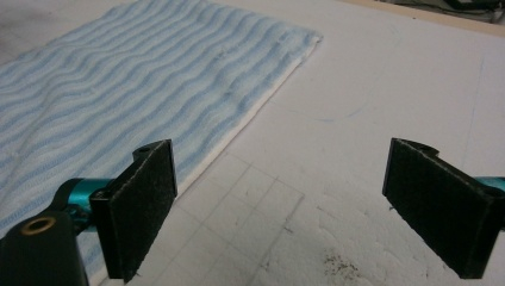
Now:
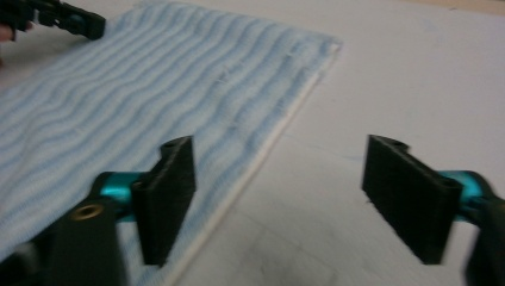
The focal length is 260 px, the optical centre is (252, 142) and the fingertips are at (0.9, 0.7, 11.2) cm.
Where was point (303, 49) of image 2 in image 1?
[289, 38]
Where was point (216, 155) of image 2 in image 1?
[213, 112]
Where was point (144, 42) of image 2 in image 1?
[151, 24]
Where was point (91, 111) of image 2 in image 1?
[104, 75]
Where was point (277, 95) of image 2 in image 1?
[266, 72]
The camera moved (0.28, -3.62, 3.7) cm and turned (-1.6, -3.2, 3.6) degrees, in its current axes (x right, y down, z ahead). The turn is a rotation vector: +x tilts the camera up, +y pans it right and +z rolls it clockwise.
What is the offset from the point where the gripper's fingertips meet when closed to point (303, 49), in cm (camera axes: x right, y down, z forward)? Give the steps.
In image 1: (289, 38)
Lens distortion: small
Corrected for the turn = (289, 38) rotated by (1.6, 3.2, -3.6) degrees = (297, 26)
Disparity in y = 26 - 49 = -23 px
Pixels from centre = 26 - 142 = -116 px
Depth = (focal length · move down - pixels from centre · move ahead) / disparity = (260 · (-3.62) - (-116) · 3.7) / (-23) = (-941.2 - (-429.2)) / (-23) = -512 / (-23) = 22.3 cm
Right of the camera = (x - centre x) · depth / focal length = (303 - 252) · 22.3 / 260 = 4.4 cm
Down from the camera = (y - centre y) · depth / focal length = (49 - 142) · 22.3 / 260 = -8.0 cm
From the fingertips = (right, down, depth) - fingertips = (4.4, -8.0, 22.3) - (0.9, 0.7, 11.2) = (3.5, -8.7, 11.1) cm
Would the fingertips close on that exact spot? no
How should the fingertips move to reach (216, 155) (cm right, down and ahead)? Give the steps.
In image 1: (213, 112)
Lens distortion: small
Corrected for the turn = (213, 112) rotated by (1.6, 3.2, -3.6) degrees = (226, 107)
Disparity in y = 107 - 155 = -48 px
Pixels from centre = 107 - 142 = -35 px
Depth = (focal length · move down - pixels from centre · move ahead) / disparity = (260 · (-3.62) - (-35) · 3.7) / (-48) = (-941.2 - (-129.5)) / (-48) = -811.7 / (-48) = 16.9 cm
Right of the camera = (x - centre x) · depth / focal length = (216 - 252) · 16.9 / 260 = -2.3 cm
Down from the camera = (y - centre y) · depth / focal length = (155 - 142) · 16.9 / 260 = 0.8 cm
From the fingertips = (right, down, depth) - fingertips = (-2.3, 0.8, 16.9) - (0.9, 0.7, 11.2) = (-3.2, 0.1, 5.7) cm
Would the fingertips close on that exact spot? no
